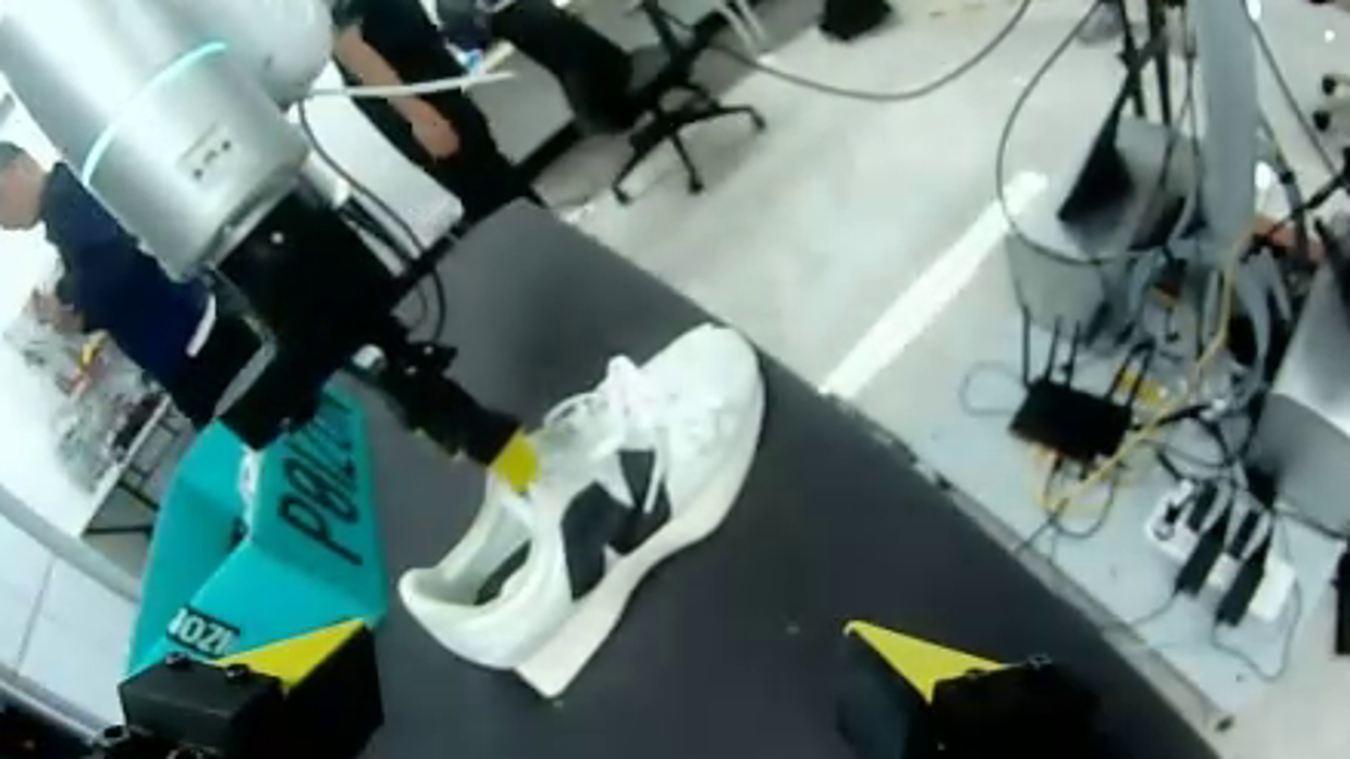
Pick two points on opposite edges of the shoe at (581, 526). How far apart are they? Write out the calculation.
True span ≈ 27.5 cm
Edge pixels: (459, 656), (750, 347)
Span in the image = √((750 - 459)² + (656 - 347)²) = 424 px
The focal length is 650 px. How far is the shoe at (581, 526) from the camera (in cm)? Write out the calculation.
Depth = focal length × true span / span in the image = 650 × 27.5 / 424 = 42.2 cm
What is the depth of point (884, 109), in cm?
197.6
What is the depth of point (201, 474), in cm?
81.7
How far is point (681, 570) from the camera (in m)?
0.414
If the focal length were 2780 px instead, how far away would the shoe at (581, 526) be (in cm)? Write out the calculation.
Depth = focal length × true span / span in the image = 2780 × 27.5 / 424 = 180.3 cm
